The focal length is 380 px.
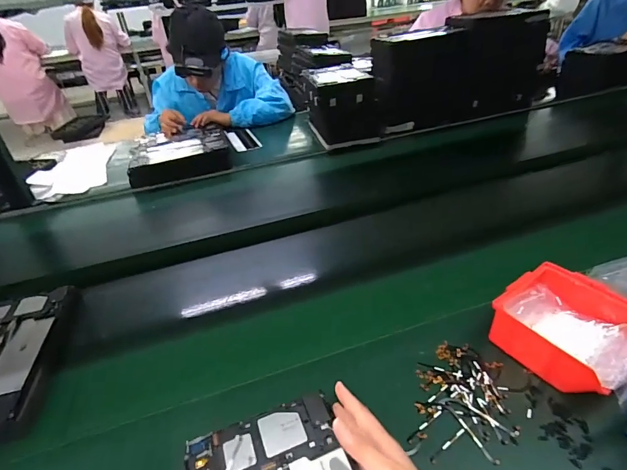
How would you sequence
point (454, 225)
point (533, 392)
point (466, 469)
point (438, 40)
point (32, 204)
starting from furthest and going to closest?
point (454, 225) → point (438, 40) → point (32, 204) → point (533, 392) → point (466, 469)

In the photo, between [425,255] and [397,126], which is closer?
[397,126]

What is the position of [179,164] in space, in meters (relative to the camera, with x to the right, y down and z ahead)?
(-0.344, -0.181, 0.974)

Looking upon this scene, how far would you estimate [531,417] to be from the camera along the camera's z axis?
0.40 m

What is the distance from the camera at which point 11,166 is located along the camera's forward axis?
864 millimetres

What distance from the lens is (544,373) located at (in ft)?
1.39

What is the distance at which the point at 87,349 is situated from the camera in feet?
2.10

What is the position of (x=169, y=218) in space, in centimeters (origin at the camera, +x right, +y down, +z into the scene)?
(-41.0, -4.6, 108.4)

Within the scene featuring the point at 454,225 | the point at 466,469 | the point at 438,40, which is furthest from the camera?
the point at 454,225

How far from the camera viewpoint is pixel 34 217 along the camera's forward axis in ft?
3.10

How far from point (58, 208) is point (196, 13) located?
669mm

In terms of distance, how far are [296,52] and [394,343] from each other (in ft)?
4.36

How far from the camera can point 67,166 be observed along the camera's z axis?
107.1 cm

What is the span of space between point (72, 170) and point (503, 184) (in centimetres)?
132.9

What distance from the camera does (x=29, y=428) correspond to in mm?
438

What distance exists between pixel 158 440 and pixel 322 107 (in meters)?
0.82

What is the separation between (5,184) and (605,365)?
113.5cm

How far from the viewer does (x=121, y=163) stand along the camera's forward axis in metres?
1.06

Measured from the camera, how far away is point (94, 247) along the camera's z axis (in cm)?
106.7

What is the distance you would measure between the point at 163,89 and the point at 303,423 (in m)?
1.27

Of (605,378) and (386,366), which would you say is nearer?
(605,378)

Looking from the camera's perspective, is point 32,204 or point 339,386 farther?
point 32,204

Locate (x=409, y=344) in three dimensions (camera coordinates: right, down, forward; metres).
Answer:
(0.126, 0.143, 0.494)
